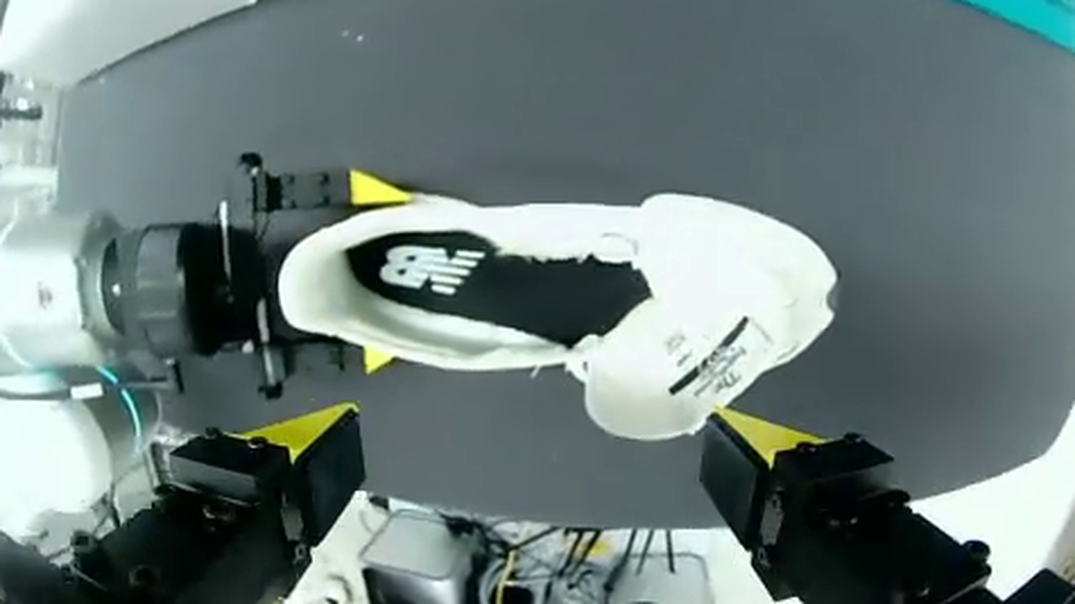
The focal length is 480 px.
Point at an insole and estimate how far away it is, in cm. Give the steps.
Location: (564, 302)
Edges: (488, 322), (502, 253)
Span in pixels = √((502 − 488)² + (322 − 253)²) = 70 px
Physical span ≈ 4.1 cm
Depth = focal length × physical span / span in pixels = 480 × 4.1 / 70 = 28.1 cm
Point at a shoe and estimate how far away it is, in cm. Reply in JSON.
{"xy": [469, 302], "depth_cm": 26.8}
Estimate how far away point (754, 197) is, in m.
0.27
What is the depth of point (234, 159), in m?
0.33
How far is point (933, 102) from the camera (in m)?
0.25
